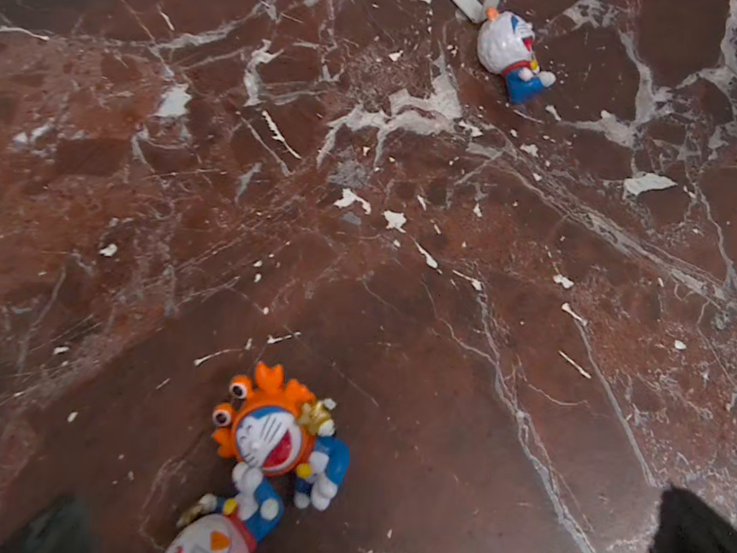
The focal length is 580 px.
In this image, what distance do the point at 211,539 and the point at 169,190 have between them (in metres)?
0.141

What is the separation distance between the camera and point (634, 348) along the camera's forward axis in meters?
0.259

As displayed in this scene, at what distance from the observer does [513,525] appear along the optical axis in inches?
9.07

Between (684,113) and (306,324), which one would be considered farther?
(684,113)

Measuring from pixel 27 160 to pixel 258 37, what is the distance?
0.418 feet

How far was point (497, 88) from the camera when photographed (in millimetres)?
304

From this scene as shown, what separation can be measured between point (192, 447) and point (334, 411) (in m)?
0.055

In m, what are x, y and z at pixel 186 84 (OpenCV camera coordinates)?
(-0.094, -0.093, 0.288)

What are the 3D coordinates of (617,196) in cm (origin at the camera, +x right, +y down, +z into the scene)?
(12.5, -3.9, 28.6)

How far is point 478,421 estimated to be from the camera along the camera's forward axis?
0.795 feet

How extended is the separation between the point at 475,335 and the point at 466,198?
64 millimetres

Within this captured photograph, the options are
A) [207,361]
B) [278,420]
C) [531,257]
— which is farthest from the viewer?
[531,257]

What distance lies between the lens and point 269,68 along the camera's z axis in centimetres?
29.6

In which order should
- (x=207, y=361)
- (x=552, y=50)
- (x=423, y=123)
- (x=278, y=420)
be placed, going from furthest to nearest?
1. (x=552, y=50)
2. (x=423, y=123)
3. (x=207, y=361)
4. (x=278, y=420)

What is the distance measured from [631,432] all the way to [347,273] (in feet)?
0.436

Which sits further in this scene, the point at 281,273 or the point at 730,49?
the point at 730,49

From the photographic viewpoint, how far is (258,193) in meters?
0.269

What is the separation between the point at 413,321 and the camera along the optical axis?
0.254m

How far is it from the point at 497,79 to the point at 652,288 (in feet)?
0.420

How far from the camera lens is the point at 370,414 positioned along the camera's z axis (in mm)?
240

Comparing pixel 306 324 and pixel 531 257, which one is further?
pixel 531 257

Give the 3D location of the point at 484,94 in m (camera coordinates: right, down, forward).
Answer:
(0.063, -0.093, 0.302)

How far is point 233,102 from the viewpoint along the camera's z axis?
28.6 centimetres
